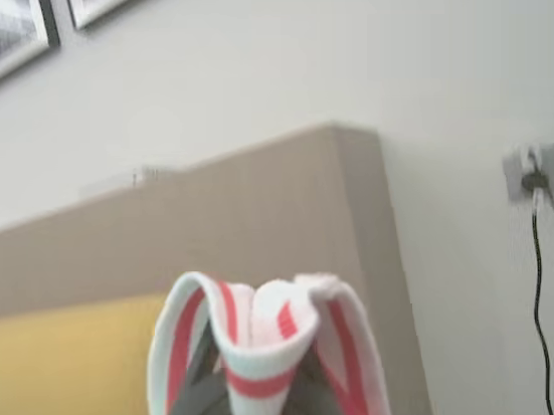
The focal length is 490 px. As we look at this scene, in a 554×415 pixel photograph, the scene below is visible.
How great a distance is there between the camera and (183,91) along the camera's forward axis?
1260 mm

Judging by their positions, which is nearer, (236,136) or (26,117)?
(236,136)

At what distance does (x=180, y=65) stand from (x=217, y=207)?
1.721 ft

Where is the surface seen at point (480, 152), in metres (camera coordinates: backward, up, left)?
(-0.963, 0.102, -0.383)

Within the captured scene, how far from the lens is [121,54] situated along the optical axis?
4.414ft

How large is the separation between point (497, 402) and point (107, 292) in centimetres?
83.9

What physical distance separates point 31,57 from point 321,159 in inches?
43.11

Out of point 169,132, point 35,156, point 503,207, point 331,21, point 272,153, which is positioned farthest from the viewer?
point 35,156

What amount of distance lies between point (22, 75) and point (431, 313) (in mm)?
1375

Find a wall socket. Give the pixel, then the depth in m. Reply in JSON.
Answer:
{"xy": [532, 172], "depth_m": 0.924}

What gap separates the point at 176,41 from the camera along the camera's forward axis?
4.151 feet

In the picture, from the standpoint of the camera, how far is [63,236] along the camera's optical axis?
109.5 centimetres

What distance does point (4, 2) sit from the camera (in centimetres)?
148.4

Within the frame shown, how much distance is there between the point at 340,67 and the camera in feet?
3.546

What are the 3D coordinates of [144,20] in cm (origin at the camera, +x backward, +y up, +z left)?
(-130.6, 47.9, 34.2)

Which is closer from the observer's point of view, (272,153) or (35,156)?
(272,153)

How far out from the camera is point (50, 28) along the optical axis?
1.428 m

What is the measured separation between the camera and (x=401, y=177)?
1031 millimetres
